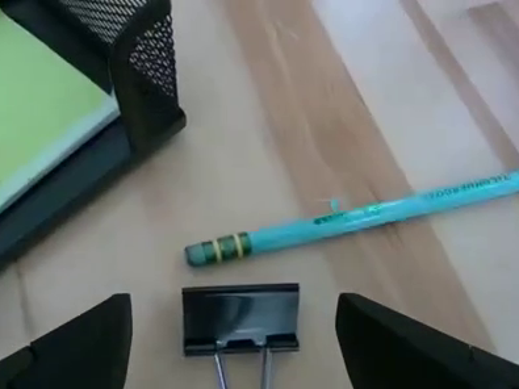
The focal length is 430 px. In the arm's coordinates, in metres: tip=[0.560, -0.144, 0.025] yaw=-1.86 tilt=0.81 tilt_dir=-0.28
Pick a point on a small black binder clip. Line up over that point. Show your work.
Small black binder clip: at (238, 320)
Spot straight below the gripper: (234, 330)
Gap right in the picture ≈ 0.002 m
Gap up in the picture ≈ 0.004 m
Picture right, in the arm's axes = (cos(yaw), sin(yaw)) = (cos(-1.86), sin(-1.86)) = (-0.285, -0.958)
Picture up, in the arm's axes = (-sin(yaw), cos(yaw)) = (0.958, -0.285)
Move = gap right * picture right + gap up * picture up = 0.002 * (-0.285, -0.958) + 0.004 * (0.958, -0.285) = (0.003, -0.003) m
New position = tip + move = (0.560, -0.144) + (0.003, -0.003) = (0.563, -0.147) m
Length of the move = sqrt(0.003^2 + (-0.003)^2) = 0.004 m
Lined up to begin with (within 0.02 m)? 0.004 < 0.02, so yes
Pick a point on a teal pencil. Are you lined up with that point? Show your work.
Teal pencil: at (406, 208)
Spot straight below the gripper: (234, 330)
Gap right in the picture ≈ 0.057 m
Gap up in the picture ≈ 0.039 m
Picture right, in the arm's axes = (cos(yaw), sin(yaw)) = (cos(-1.86), sin(-1.86)) = (-0.285, -0.958)
Picture up, in the arm's axes = (-sin(yaw), cos(yaw)) = (0.958, -0.285)
Move = gap right * picture right + gap up * picture up = 0.057 * (-0.285, -0.958) + 0.039 * (0.958, -0.285) = (0.021, -0.066) m
New position = tip + move = (0.560, -0.144) + (0.021, -0.066) = (0.581, -0.210) m
Length of the move = sqrt(0.021^2 + (-0.066)^2) = 0.069 m
Lined up (within 0.02 m)? 0.069 >= 0.02, so no
